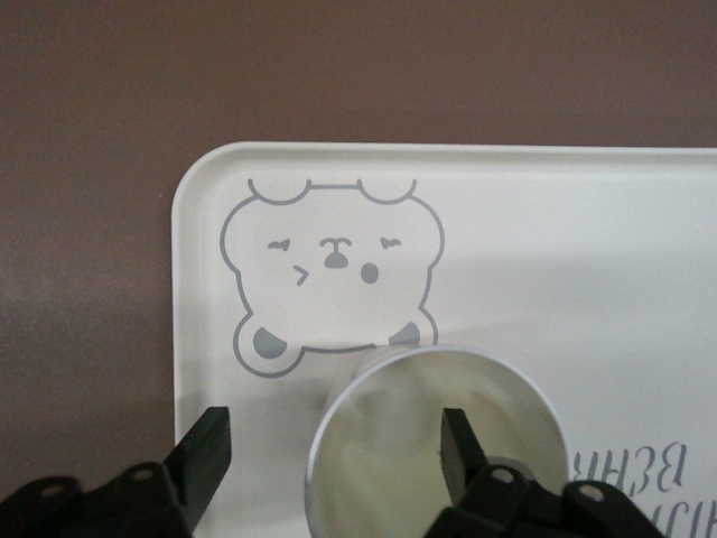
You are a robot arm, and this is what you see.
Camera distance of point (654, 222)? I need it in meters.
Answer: 0.222 m
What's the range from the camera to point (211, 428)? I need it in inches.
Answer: 5.5 in
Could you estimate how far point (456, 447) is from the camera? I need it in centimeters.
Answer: 12.9 cm
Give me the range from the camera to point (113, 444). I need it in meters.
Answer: 0.189 m
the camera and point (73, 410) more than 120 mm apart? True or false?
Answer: true
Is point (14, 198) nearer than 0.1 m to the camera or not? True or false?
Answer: false
